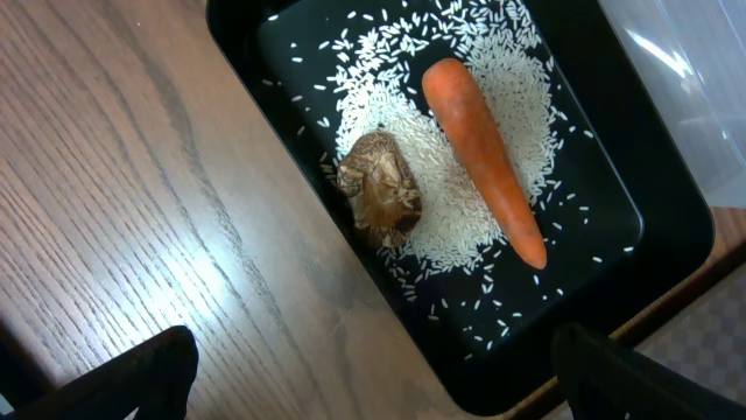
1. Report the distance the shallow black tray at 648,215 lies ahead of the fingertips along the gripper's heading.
6.1 inches
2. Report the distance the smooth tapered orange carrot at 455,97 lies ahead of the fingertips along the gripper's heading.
5.7 inches
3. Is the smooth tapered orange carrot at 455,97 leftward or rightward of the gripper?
right
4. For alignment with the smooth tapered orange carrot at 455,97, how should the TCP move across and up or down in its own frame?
1.7 inches to the right; 1.4 inches up
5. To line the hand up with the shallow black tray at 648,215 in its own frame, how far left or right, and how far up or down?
7.2 inches to the right; 1.7 inches down
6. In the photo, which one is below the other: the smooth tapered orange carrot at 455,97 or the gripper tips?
the gripper tips
